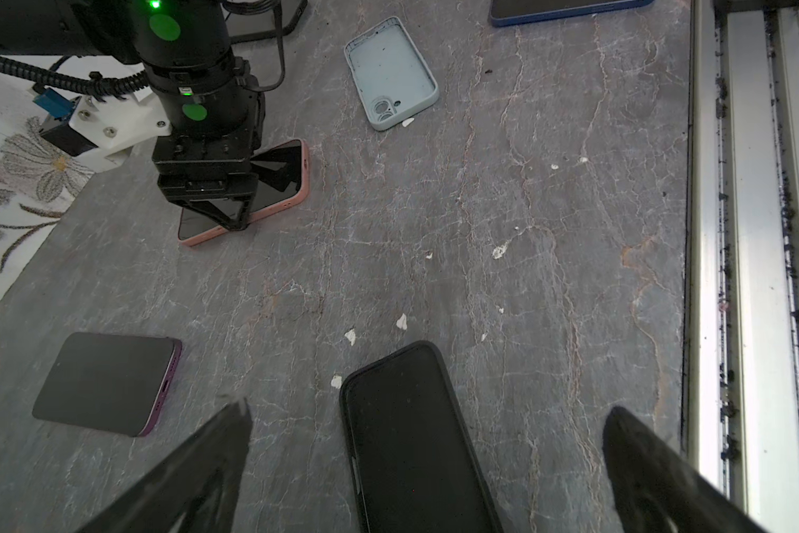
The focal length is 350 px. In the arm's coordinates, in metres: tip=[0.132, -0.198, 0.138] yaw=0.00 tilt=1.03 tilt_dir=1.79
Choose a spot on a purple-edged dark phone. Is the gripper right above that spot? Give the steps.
Purple-edged dark phone: at (109, 375)
Where the gripper would land: (499, 428)
Gap right in the image ~ -0.334 m
Gap up in the image ~ 0.040 m
Image right, in the arm's axes = (cos(yaw), sin(yaw)) = (cos(0.00), sin(0.00)) = (1.000, 0.000)
Image up, in the arm's axes = (-sin(yaw), cos(yaw)) = (0.000, 1.000)
Move = gap right * image right + gap up * image up = -0.334 * (1.000, 0.000) + 0.040 * (0.000, 1.000) = (-0.334, 0.040) m
Target = tip + move = (0.132, -0.198) + (-0.334, 0.040) = (-0.202, -0.158) m
Length of the move = sqrt((-0.334)**2 + 0.040**2) = 0.336 m
Lined up (within 0.02 m)? 0.336 >= 0.02, so no
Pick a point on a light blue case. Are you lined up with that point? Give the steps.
Light blue case: at (398, 89)
Where the gripper would land: (499, 428)
Gap right in the image ~ -0.072 m
Gap up in the image ~ 0.286 m
Image right, in the arm's axes = (cos(yaw), sin(yaw)) = (cos(0.00), sin(0.00)) = (1.000, 0.000)
Image up, in the arm's axes = (-sin(yaw), cos(yaw)) = (0.000, 1.000)
Move = gap right * image right + gap up * image up = -0.072 * (1.000, 0.000) + 0.286 * (0.000, 1.000) = (-0.072, 0.286) m
Target = tip + move = (0.132, -0.198) + (-0.072, 0.286) = (0.060, 0.088) m
Length of the move = sqrt((-0.072)**2 + 0.286**2) = 0.295 m
Lined up (within 0.02 m)? 0.295 >= 0.02, so no
